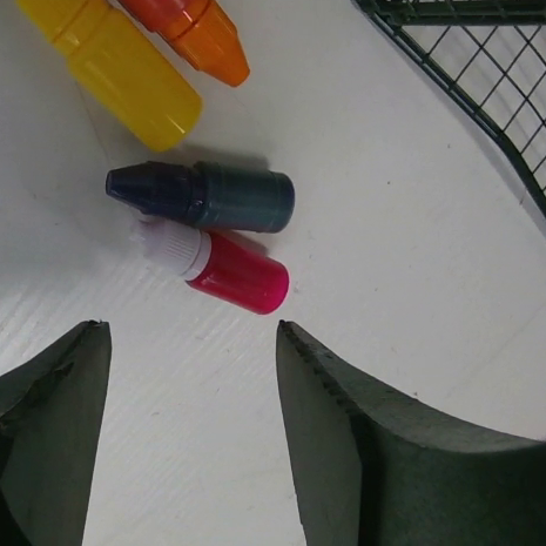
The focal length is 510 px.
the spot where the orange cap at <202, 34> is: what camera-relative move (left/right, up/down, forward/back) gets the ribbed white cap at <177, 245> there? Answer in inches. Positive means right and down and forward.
(0.3, -2.1, -1.0)
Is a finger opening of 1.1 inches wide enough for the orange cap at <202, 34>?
Yep.
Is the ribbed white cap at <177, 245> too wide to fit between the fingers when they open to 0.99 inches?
Nope.
